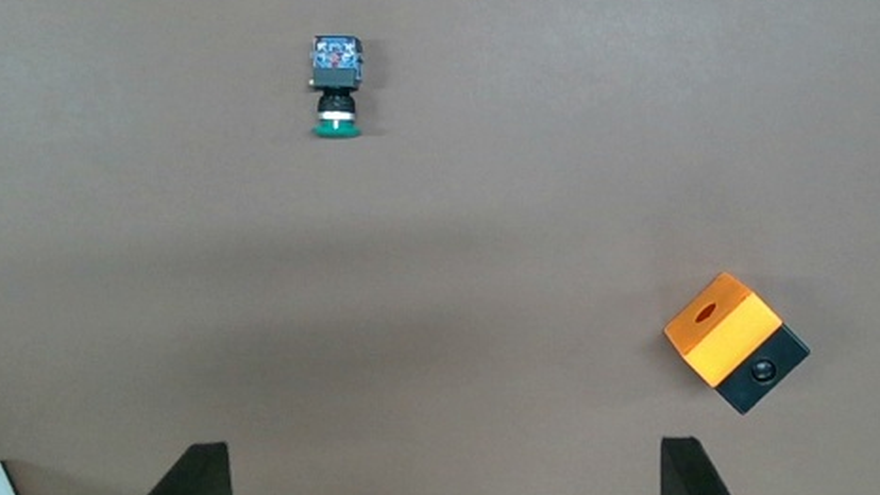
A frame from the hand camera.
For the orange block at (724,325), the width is 7cm.
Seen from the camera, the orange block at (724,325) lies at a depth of 54cm.
